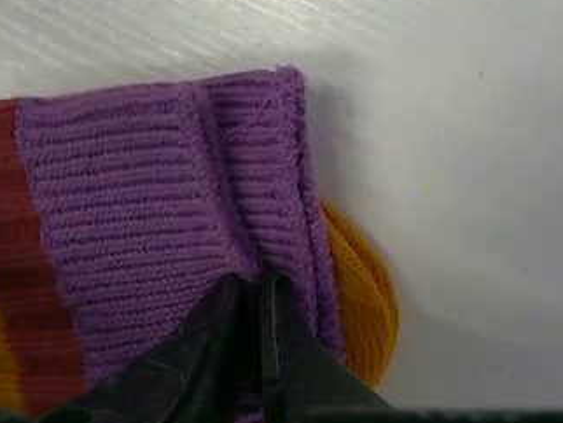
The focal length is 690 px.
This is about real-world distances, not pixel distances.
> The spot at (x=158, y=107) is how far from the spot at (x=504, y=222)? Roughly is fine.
3 inches
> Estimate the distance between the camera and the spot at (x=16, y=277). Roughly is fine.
6 inches
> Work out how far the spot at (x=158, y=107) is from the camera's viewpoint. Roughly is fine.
5 inches
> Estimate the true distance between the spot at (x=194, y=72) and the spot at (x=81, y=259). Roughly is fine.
2 inches
